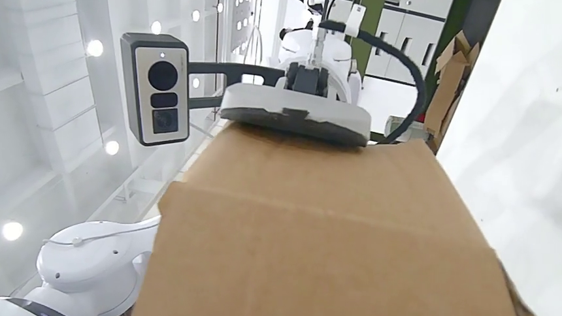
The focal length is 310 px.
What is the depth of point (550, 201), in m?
0.29
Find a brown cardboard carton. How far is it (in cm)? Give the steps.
Location: (306, 267)
Edges: (157, 233), (511, 298)
Size in the image = sqrt((511 - 157)**2 + (298 - 233)**2) = 360 px
True size ~ 7.5 cm
Depth = focal length * true size / size in the image = 310 * 7.5 / 360 = 6.5 cm
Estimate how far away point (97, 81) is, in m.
4.36
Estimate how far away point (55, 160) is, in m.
4.03
